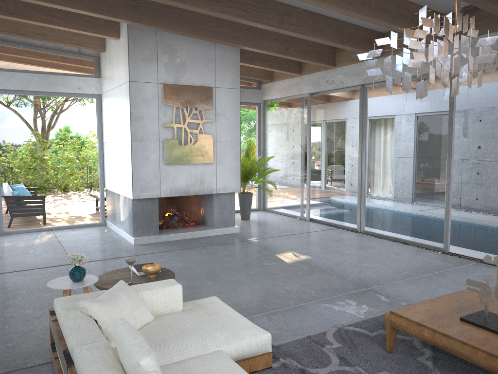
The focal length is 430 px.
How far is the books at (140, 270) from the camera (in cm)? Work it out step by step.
Edges: (133, 265), (154, 263)
Actual size ~ 21.2 cm
Size in the image = sqrt((154 - 133)**2 + (265 - 263)**2) = 21 px
Distance = focal length * actual size / size in the image = 430 * 21.2 / 21 = 434.1 cm
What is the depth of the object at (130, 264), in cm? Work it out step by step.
Edges: (130, 258), (133, 284)
Actual size ~ 23.2 cm
Size in the image = sqrt((133 - 130)**2 + (284 - 258)**2) = 26 px
Distance = focal length * actual size / size in the image = 430 * 23.2 / 26 = 383.7 cm
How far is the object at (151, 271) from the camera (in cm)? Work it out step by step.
Edges: (142, 269), (161, 269)
Actual size ~ 17.6 cm
Size in the image = 161 - 142 = 19 px
Distance = focal length * actual size / size in the image = 430 * 17.6 / 19 = 398.3 cm
